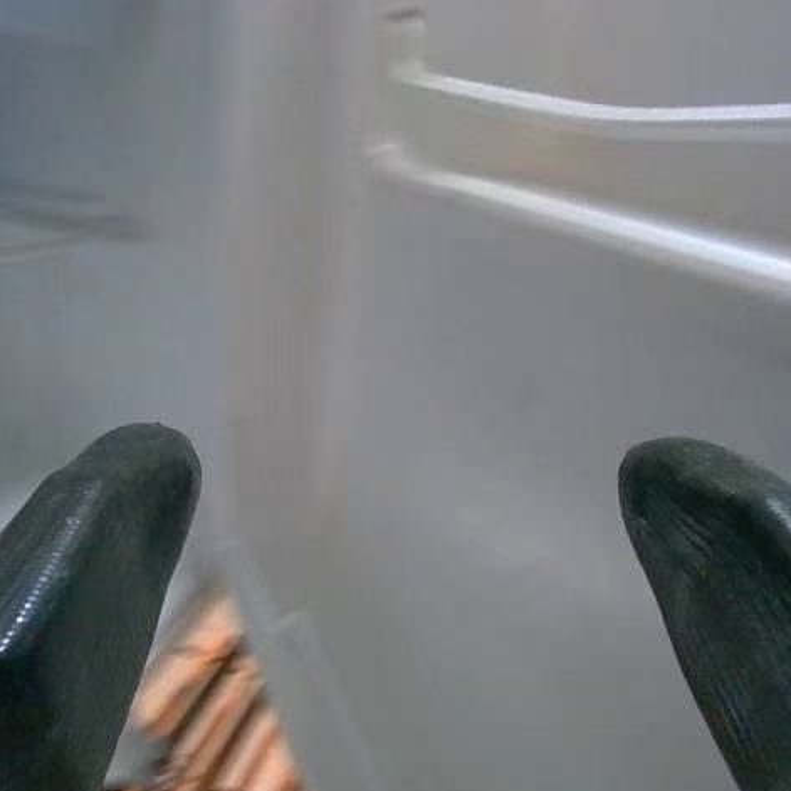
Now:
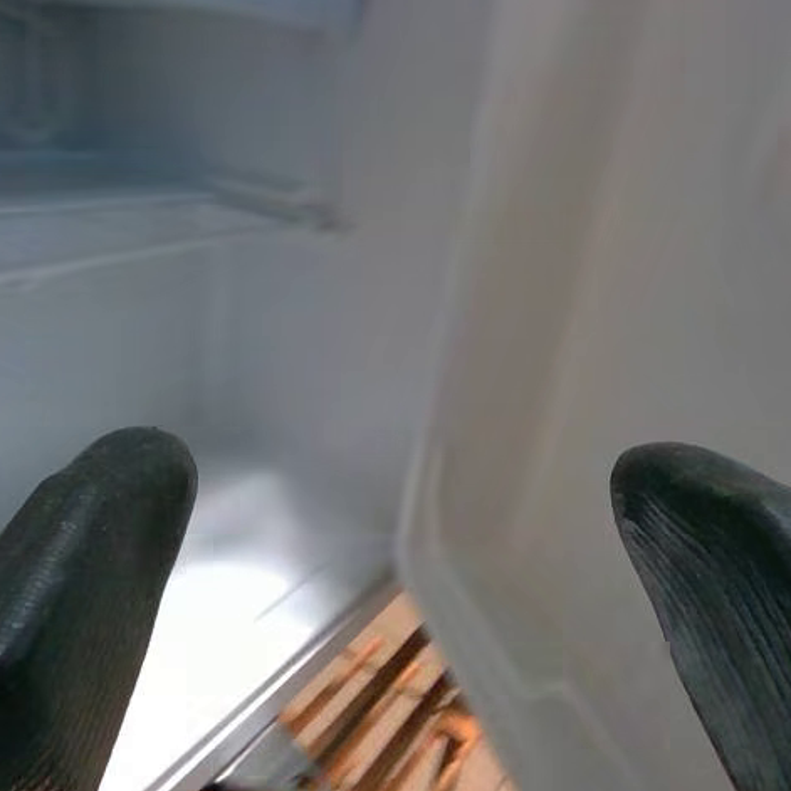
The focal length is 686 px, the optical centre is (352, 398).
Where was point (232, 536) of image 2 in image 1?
hidden
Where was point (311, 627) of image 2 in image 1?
hidden
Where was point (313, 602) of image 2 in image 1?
hidden
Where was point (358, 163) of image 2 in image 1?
[146, 176]
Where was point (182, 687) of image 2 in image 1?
hidden
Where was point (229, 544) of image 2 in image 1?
hidden
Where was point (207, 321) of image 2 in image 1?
[6, 340]
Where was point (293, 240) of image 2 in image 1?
[88, 253]
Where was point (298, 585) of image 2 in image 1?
hidden
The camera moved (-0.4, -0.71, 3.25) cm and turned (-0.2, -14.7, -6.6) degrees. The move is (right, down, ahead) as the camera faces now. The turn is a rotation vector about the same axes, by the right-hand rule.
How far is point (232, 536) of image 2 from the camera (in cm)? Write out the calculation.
Same point in image 1: hidden, so can't triangulate
Depth by eye: about 41.1 cm
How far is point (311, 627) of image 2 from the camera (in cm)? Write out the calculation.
Same point in image 1: hidden, so can't triangulate
Depth by eye: about 36.2 cm
